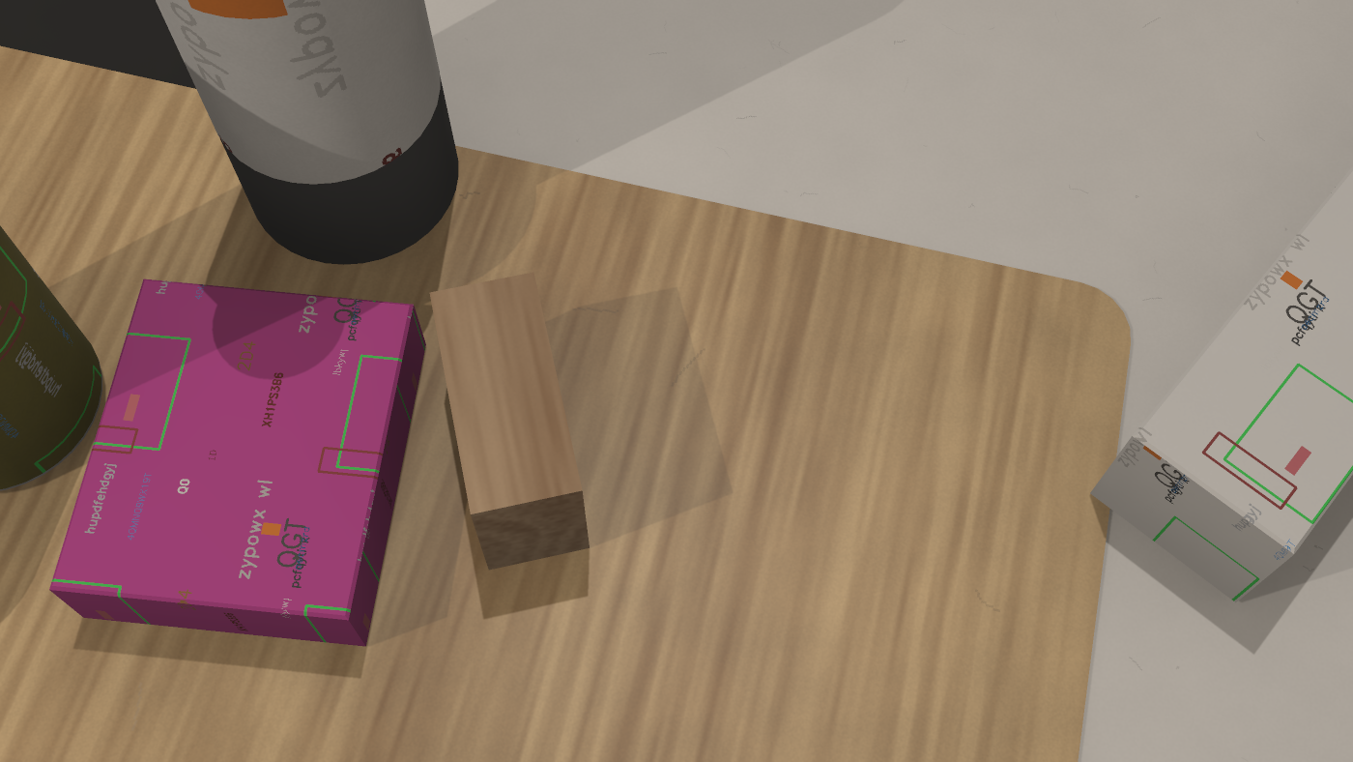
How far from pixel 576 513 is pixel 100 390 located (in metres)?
0.14

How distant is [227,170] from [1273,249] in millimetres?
299

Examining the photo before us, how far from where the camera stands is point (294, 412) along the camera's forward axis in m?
0.35

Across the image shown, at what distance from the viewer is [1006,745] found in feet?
1.13

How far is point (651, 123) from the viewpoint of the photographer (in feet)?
1.39

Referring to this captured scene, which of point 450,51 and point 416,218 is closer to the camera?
point 416,218

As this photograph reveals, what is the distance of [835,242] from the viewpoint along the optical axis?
0.41 m

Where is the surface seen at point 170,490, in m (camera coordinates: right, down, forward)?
(-0.121, 0.026, 0.344)

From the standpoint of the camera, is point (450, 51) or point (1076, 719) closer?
point (1076, 719)

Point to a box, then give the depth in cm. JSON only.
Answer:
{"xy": [245, 464], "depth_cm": 34.8}

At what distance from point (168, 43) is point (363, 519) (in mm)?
693

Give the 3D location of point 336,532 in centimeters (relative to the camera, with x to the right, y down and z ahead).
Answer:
(-8.0, 3.6, 34.0)

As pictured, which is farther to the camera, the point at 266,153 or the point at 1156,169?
the point at 1156,169

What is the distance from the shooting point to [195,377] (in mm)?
358

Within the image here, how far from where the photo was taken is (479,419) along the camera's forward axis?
13.25 inches

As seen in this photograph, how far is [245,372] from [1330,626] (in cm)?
27.8

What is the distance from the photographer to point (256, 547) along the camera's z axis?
0.34 m

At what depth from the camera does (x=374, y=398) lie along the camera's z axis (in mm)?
356
